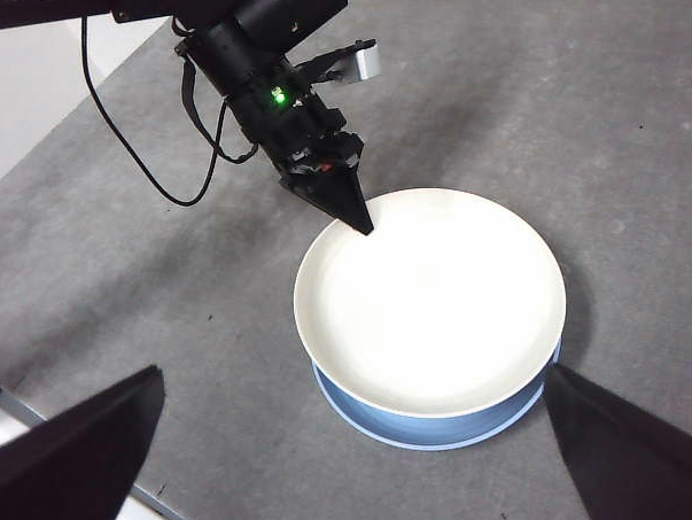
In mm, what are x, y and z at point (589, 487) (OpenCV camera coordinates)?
(48, 45, 102)

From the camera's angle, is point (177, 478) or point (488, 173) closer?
point (177, 478)

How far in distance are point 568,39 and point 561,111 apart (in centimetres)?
12.4

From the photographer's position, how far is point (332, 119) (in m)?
0.396

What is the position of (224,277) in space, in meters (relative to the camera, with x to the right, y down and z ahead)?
(-0.125, 0.018, 0.535)

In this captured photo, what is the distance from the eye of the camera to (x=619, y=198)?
1.510 ft

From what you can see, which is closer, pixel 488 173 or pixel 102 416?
pixel 102 416

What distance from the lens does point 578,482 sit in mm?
107

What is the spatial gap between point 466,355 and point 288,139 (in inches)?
8.24

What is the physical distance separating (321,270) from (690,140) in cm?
36.0

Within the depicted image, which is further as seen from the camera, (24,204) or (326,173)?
(24,204)

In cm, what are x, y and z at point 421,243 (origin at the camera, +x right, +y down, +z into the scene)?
(6.5, -1.4, 44.2)

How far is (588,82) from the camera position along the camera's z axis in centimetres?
55.2

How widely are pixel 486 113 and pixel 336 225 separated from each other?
0.243 m

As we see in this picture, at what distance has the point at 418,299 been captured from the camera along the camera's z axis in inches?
16.70

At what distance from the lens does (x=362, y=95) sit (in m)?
0.648

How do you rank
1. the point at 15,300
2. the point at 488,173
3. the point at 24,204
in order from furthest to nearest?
1. the point at 24,204
2. the point at 15,300
3. the point at 488,173

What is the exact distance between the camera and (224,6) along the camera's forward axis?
34.0 centimetres

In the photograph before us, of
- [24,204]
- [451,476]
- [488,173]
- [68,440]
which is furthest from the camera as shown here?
[24,204]

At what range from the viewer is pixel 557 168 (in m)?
0.499

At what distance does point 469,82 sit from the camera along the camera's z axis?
1.989 feet

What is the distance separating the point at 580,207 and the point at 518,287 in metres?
0.124

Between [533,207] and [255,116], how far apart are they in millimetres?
267
